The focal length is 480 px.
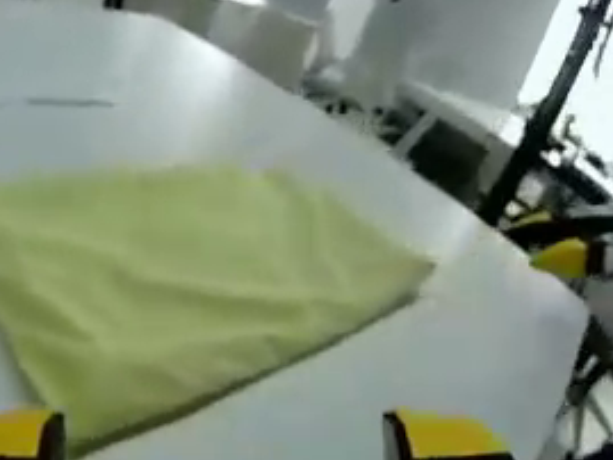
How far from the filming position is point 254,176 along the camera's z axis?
48.6 cm

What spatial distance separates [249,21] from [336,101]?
0.861 meters

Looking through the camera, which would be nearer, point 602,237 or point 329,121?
point 602,237

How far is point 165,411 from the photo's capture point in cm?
21.8

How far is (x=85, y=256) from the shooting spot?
277 millimetres

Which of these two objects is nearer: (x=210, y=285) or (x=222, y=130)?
(x=210, y=285)

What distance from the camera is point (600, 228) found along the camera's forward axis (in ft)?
1.265

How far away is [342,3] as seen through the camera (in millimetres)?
4198

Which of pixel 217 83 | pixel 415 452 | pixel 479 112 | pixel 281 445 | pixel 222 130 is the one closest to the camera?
pixel 415 452

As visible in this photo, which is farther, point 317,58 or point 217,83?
point 317,58

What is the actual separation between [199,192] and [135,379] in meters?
0.216

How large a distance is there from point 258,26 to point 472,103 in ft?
5.207

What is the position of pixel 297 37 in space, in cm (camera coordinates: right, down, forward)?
(-3.5, -146.5, 350.6)

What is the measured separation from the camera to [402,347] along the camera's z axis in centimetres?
35.4

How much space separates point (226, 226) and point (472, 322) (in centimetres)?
24.7

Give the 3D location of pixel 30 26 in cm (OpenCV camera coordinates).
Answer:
(-46.3, -35.5, 68.1)

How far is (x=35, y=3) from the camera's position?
2.795 feet

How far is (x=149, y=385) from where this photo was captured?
0.225 meters

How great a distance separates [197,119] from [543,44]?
4599 mm

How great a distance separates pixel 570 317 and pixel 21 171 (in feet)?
2.072

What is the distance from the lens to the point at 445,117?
2.207m

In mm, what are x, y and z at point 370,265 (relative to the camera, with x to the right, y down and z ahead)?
(57, 31, 427)

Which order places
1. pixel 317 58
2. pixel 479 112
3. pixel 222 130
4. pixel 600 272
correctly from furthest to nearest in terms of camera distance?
pixel 317 58 > pixel 479 112 > pixel 222 130 > pixel 600 272
